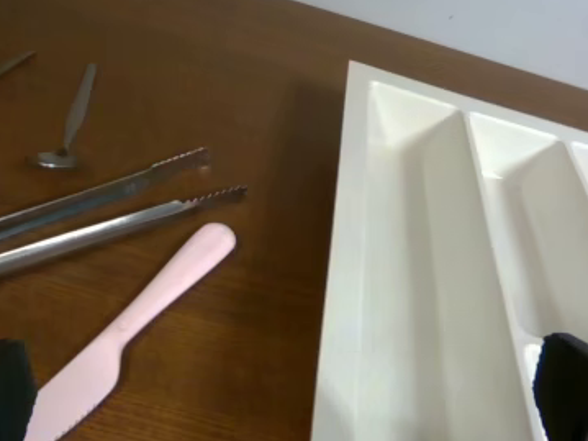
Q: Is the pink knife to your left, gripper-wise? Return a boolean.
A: true
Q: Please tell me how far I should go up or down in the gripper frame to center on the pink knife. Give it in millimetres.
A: You need 106 mm down.
